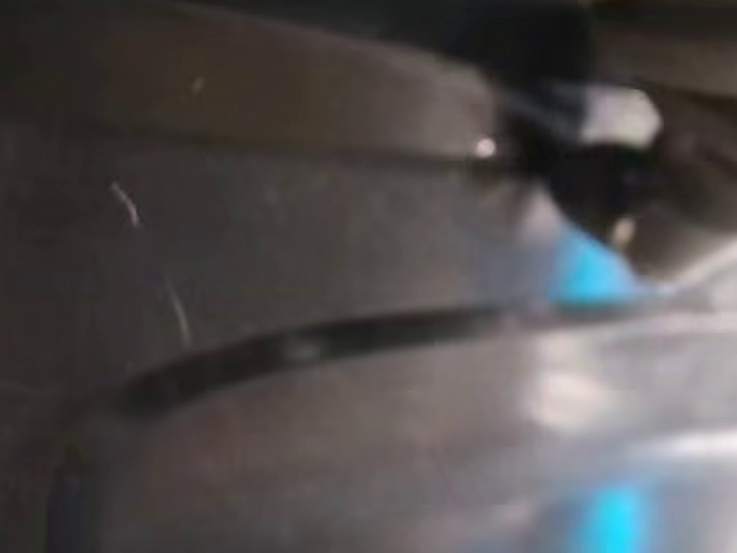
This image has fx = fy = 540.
**Question:** From where this photo was taken, how far away is the surface at <446, 305>?
**Answer:** About 111 mm.

**Question:** From where this photo was taken, how far away is the surface at <464, 489>?
**Answer:** About 116 mm.

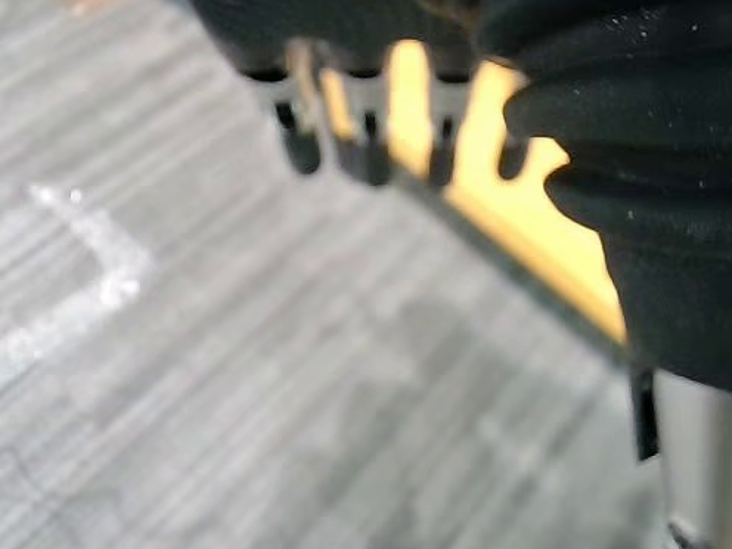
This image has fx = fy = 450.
**Question:** From where this photo was taken, how far away is the surface at <427, 53>?
**Answer:** About 99 mm.

**Question:** From where this photo was taken, how far away is the surface at <31, 433>?
**Answer:** About 532 mm.

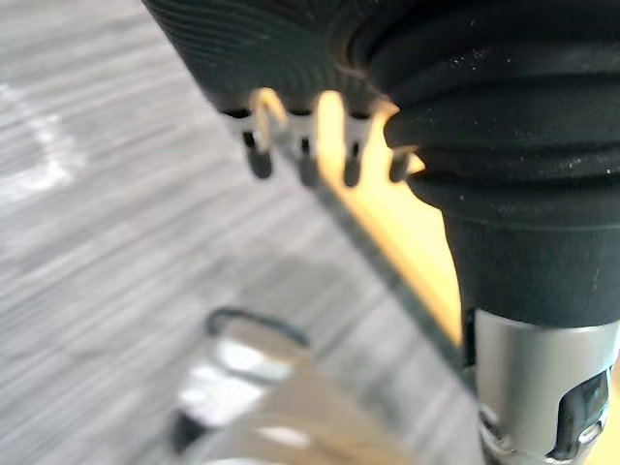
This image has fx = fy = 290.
**Question:** From where this photo was taken, how far away is the surface at <399, 330>?
**Answer:** About 582 mm.

**Question:** From where this photo was taken, how far away is the surface at <23, 441>?
**Answer:** About 384 mm.

